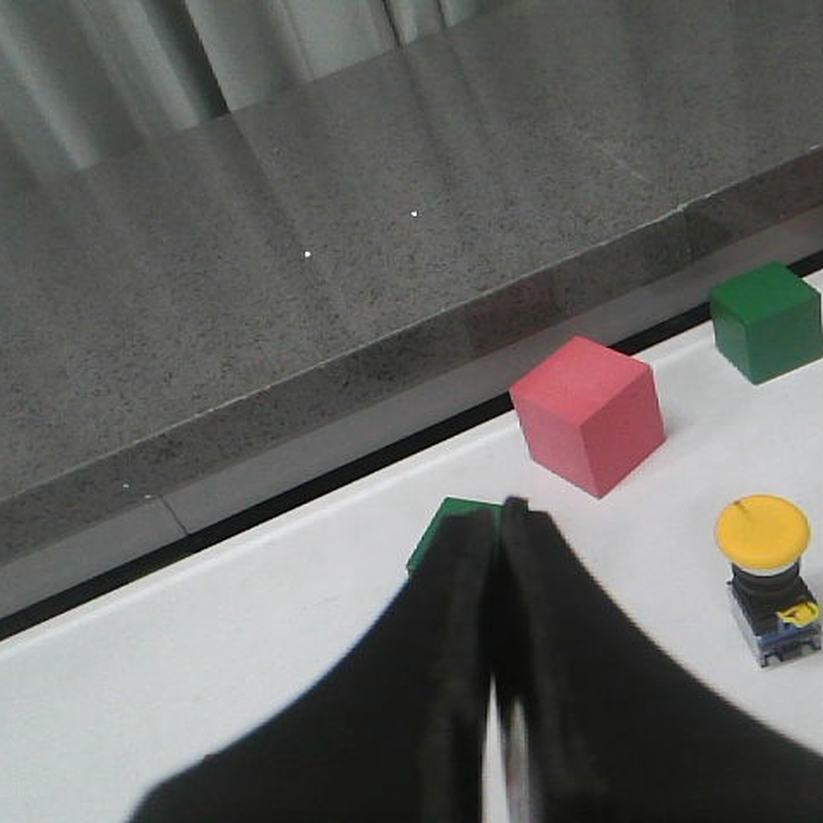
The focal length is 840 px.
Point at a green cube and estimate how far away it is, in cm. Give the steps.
Pixel: (768, 326)
Opposite edges: (717, 343), (820, 299)
Size in pixels = sqrt((820 - 717)^2 + (343 - 299)^2) = 112 px
Real size: about 6.8 cm
Depth = focal length * real size / size in pixels = 840 * 6.8 / 112 = 51.0 cm
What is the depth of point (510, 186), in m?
0.636
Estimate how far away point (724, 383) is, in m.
0.541
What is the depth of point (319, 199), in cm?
72.0
